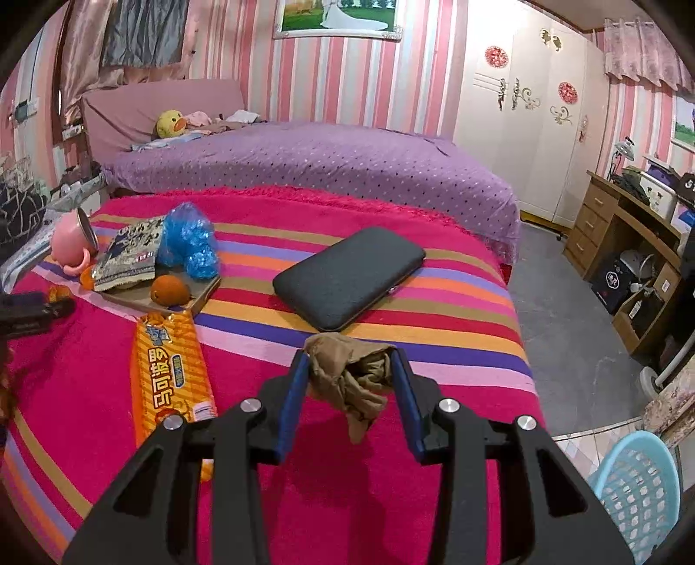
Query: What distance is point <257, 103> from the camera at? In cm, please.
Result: 236.1 centimetres
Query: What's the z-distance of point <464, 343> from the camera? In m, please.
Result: 0.203 metres
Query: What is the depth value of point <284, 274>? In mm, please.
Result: 238 millimetres
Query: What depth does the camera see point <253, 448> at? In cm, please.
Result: 5.9 centimetres
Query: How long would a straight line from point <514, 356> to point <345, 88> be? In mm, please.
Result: 2885 millimetres
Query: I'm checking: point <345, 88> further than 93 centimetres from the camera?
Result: yes
